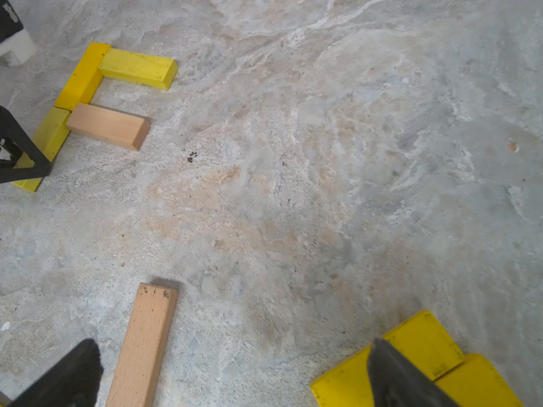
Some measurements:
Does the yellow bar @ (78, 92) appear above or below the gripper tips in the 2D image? above
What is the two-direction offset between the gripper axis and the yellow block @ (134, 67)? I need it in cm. left 10.9, up 6.1
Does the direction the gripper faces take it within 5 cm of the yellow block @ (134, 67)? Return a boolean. false
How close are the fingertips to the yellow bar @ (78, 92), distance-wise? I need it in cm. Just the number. 32.1
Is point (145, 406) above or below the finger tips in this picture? below
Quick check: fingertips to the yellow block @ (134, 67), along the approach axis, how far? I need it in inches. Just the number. 10.8
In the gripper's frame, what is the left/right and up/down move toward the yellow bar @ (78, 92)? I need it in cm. left 17.3, up 3.7
